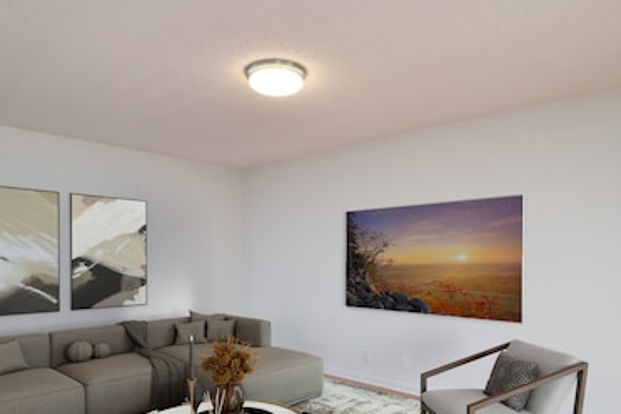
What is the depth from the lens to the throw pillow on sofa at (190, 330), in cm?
498.0
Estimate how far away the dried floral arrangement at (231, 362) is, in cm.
268.9
